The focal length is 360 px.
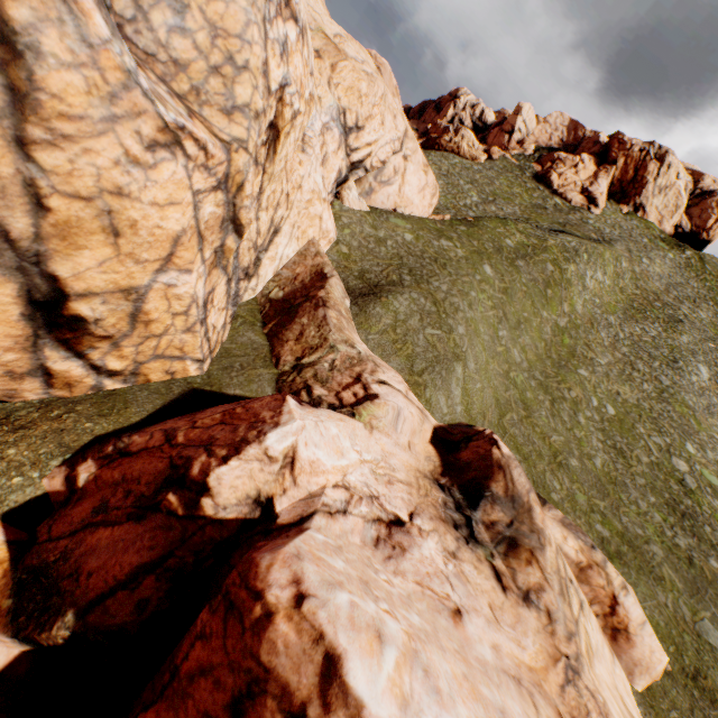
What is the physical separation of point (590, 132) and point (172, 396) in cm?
8694

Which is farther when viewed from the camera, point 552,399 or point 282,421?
point 552,399

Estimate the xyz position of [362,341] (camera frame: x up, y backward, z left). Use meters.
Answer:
(0.91, -18.86, -0.21)

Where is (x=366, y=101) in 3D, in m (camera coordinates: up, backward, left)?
(16.52, -23.03, -0.47)

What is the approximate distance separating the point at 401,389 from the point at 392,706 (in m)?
12.0

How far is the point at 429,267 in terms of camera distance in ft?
82.9

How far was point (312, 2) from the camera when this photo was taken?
21.9 metres

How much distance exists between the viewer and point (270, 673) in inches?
206

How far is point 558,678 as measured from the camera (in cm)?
958

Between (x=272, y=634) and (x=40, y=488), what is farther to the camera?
(x=40, y=488)

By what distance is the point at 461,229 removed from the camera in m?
32.7

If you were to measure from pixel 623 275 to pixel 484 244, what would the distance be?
26121 millimetres

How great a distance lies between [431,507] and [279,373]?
839cm

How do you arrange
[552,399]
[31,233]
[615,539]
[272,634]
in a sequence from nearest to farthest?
1. [272,634]
2. [31,233]
3. [615,539]
4. [552,399]

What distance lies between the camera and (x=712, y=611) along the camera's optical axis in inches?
696

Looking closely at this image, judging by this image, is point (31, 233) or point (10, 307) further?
point (10, 307)

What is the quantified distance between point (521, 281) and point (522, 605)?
26.2 metres

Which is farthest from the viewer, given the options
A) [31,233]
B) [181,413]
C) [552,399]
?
[552,399]

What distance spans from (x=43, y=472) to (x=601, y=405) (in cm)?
3331

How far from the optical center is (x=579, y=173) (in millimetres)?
62031

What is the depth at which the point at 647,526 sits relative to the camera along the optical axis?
2080 centimetres

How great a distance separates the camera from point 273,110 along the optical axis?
12062mm

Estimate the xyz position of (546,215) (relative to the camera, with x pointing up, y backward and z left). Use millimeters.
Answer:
(21802, -54719, -28642)
